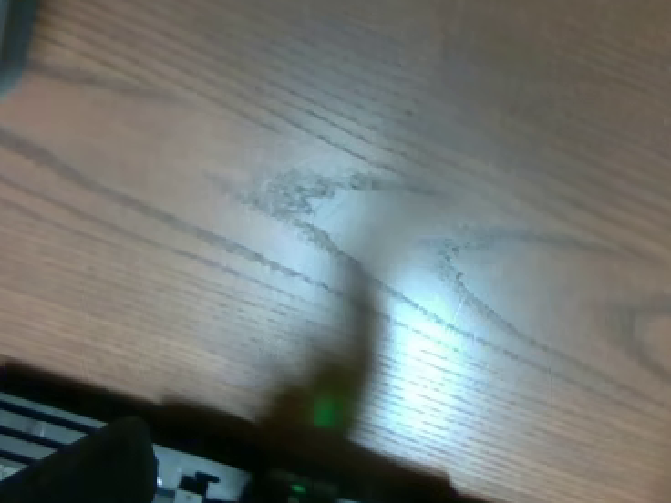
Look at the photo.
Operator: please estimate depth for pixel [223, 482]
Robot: Approximately 39.2 centimeters.
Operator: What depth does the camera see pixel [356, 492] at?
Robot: Approximately 39.3 centimeters.
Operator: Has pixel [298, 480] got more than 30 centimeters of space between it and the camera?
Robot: Yes.
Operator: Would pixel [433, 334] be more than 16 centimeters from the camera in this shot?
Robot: Yes.
